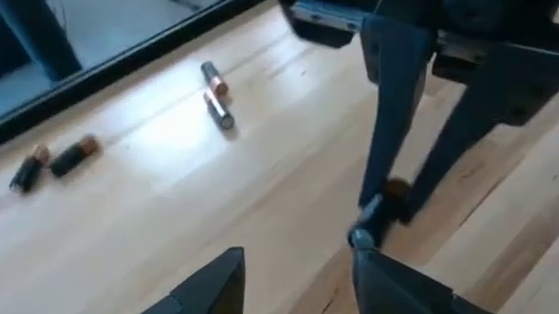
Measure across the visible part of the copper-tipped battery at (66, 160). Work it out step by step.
Real size ≈ 4.8 cm
Edges: (51, 172), (95, 139)
Apparent size = sqrt((95 - 51)^2 + (172 - 139)^2) = 55 px
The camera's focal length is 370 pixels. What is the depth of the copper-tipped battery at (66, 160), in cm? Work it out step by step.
Distance from the camera = focal length * real size / apparent size = 370 * 4.8 / 55 = 32.3 cm
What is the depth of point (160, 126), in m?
0.345
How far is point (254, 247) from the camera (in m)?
0.246
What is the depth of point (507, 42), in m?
0.144
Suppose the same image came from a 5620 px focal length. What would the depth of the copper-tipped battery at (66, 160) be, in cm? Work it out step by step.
Distance from the camera = focal length * real size / apparent size = 5620 * 4.8 / 55 = 490.5 cm
